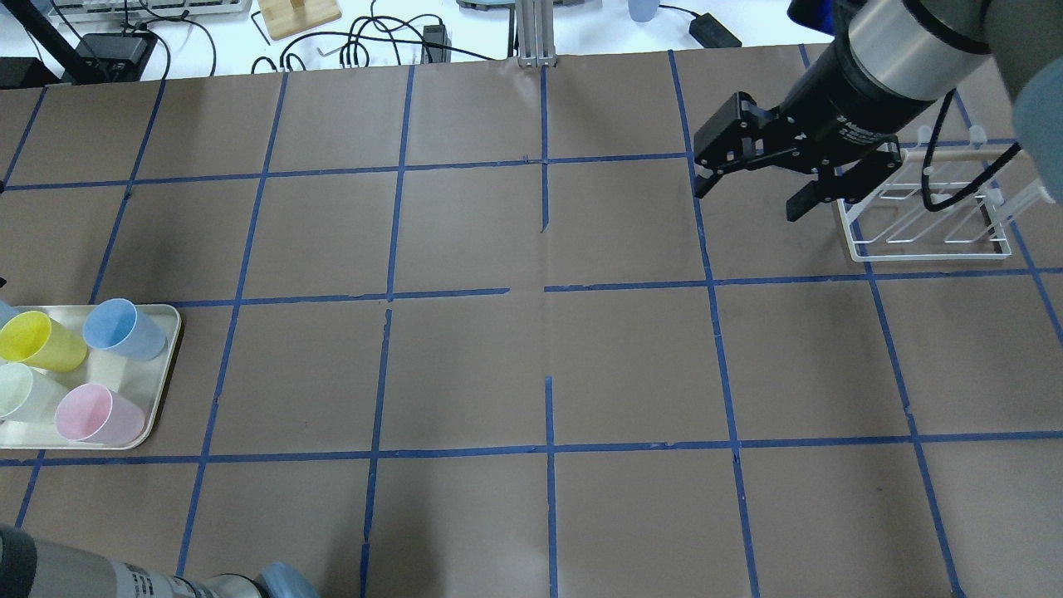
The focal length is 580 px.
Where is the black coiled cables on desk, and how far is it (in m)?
(426, 30), 1.215 m
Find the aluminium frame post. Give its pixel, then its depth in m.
(535, 26), 0.988 m
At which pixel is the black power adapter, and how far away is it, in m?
(705, 30), 1.162 m
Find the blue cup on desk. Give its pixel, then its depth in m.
(640, 11), 1.186 m
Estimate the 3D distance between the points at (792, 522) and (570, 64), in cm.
83.0
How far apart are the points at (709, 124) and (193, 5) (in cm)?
132.1
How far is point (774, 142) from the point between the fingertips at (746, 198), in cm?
9.3
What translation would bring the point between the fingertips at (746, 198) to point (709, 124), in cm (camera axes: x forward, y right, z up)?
-8.3, -5.8, 4.2
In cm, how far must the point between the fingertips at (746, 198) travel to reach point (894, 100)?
17.3
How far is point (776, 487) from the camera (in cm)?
74.8
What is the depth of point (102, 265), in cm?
94.8
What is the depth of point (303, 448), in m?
0.803
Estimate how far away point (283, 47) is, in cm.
120.1
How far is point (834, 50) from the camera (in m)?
0.376
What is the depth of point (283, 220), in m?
0.962
